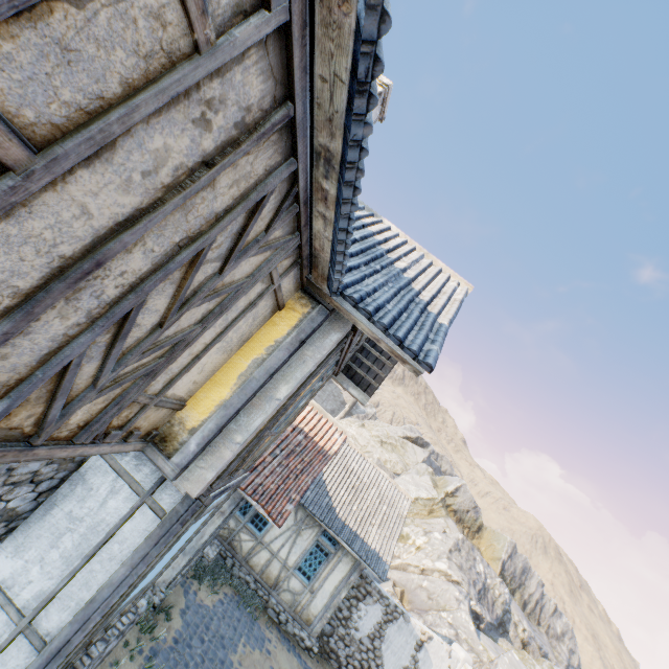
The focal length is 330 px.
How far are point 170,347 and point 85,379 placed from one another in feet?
2.42

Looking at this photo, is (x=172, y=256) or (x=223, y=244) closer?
(x=172, y=256)

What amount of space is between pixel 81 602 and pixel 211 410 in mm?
2758

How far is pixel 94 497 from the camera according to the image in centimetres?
439

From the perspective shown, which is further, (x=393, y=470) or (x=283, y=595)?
(x=393, y=470)

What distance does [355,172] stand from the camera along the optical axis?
2.34m

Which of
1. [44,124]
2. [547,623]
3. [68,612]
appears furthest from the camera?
[547,623]

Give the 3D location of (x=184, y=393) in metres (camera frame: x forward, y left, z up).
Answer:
(4.00, 1.80, -0.71)

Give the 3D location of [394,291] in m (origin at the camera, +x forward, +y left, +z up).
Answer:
(5.27, -0.95, 0.68)

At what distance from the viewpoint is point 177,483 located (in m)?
4.08

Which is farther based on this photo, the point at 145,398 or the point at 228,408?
the point at 228,408

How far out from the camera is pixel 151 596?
316 inches

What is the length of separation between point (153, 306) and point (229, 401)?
6.93ft

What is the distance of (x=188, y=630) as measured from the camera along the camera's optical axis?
27.4ft

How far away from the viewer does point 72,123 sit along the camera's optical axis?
4.21 ft

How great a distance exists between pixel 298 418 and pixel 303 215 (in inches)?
343

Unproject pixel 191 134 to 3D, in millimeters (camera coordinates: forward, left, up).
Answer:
(1723, 735, 1031)

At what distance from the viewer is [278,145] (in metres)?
2.32

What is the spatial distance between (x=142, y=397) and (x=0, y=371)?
1444 millimetres

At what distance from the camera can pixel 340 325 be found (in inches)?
188

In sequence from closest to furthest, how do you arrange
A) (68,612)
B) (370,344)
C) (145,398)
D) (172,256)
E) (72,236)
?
1. (72,236)
2. (172,256)
3. (145,398)
4. (68,612)
5. (370,344)

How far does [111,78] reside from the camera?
128cm

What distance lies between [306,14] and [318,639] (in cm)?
1639
